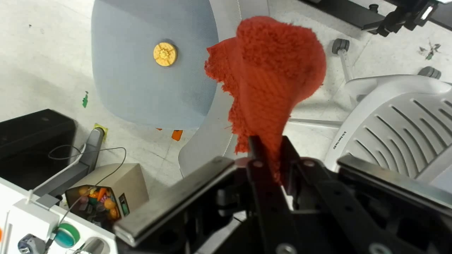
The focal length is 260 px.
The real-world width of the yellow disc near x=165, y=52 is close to 74 mm.
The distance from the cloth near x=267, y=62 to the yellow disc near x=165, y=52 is 728 mm.
